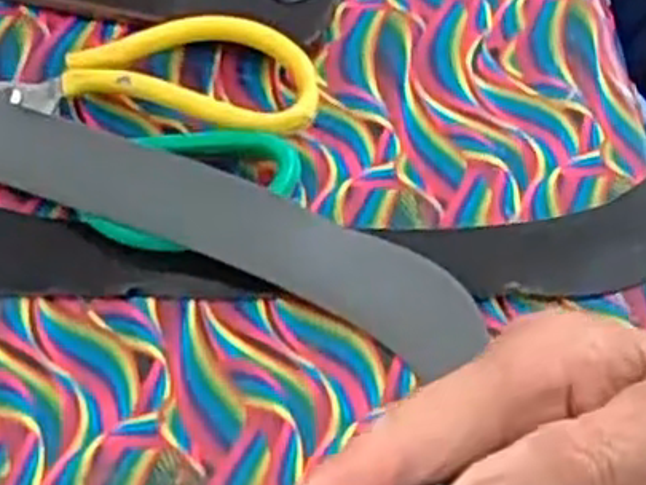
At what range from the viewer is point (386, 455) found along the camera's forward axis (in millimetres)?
221

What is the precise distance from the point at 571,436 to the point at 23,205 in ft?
0.822

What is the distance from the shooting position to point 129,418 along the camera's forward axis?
35.0 centimetres

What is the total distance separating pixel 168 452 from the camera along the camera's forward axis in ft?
1.127

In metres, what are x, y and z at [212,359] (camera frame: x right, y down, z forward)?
(-0.037, 0.039, 0.362)

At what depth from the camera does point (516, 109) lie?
1.382 feet

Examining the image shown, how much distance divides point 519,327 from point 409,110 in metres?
0.197

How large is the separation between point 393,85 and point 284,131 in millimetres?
55

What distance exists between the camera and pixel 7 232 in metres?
0.398

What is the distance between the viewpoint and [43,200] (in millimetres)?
397

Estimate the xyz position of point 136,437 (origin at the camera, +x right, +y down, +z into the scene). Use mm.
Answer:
(-59, 62, 346)

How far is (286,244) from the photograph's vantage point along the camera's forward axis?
1.228 feet

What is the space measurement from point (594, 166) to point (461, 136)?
5.4 centimetres

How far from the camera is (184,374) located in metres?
0.360

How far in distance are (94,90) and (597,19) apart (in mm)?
219

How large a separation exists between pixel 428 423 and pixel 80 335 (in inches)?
7.06

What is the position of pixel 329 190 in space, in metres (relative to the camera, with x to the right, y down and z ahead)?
(0.003, -0.020, 0.397)

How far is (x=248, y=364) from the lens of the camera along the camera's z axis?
0.359m
